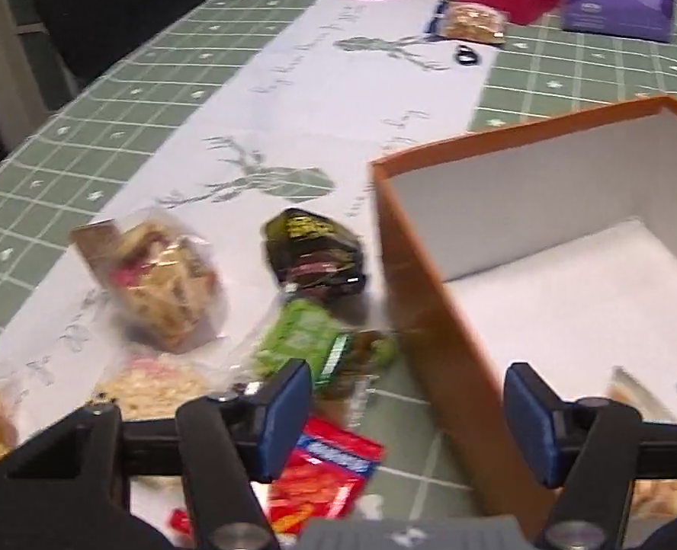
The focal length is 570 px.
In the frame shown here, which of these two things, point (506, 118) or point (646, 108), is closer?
point (646, 108)

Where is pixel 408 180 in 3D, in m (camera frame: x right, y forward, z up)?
(0.039, 0.315, 0.053)

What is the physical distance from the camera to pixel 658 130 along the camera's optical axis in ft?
1.106

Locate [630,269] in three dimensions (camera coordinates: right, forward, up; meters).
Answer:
(0.207, 0.370, 0.002)

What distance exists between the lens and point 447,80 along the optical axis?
0.584 m

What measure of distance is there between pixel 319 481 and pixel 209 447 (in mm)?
225

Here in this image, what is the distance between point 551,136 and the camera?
0.322 meters

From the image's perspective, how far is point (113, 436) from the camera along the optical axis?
0.272 ft

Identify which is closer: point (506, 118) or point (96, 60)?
point (506, 118)

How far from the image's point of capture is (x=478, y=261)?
379 millimetres

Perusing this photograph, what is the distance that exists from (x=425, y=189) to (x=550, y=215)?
0.105 metres

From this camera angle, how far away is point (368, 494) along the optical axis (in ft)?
0.962

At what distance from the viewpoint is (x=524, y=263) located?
0.388 m

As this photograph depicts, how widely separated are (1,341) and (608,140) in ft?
1.559

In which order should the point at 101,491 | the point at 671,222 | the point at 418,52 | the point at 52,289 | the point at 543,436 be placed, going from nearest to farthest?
the point at 101,491 < the point at 543,436 < the point at 671,222 < the point at 52,289 < the point at 418,52

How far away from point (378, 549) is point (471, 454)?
8.85 inches

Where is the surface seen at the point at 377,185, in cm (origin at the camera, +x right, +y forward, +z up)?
(2.0, 29.7, 4.7)

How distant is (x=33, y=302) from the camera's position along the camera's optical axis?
16.89 inches

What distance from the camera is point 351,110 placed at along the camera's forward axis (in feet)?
1.842

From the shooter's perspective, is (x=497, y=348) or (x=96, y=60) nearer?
(x=497, y=348)

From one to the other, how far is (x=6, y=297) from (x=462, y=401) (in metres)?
0.395

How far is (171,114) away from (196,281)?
324mm

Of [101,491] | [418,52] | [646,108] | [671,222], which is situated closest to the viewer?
[101,491]
